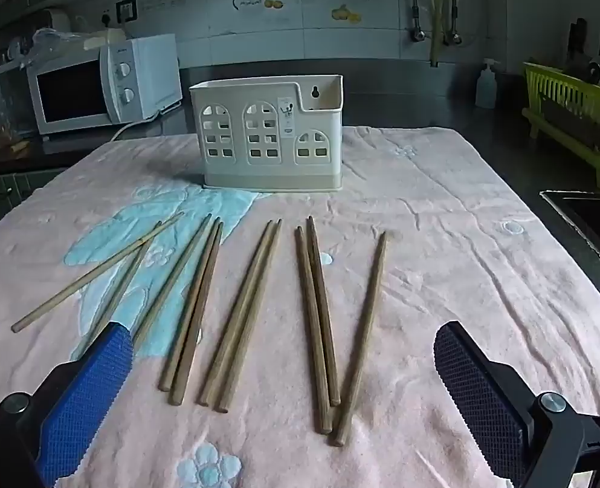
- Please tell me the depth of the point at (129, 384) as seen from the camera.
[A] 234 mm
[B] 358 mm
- [A]
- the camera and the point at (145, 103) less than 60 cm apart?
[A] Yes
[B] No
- [B]
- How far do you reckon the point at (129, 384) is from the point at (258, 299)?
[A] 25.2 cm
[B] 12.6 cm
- [B]
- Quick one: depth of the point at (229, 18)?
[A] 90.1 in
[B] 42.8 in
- [B]
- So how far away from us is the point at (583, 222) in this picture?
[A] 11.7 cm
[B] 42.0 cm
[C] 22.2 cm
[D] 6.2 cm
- [B]
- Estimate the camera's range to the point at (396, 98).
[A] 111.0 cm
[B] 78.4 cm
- [A]
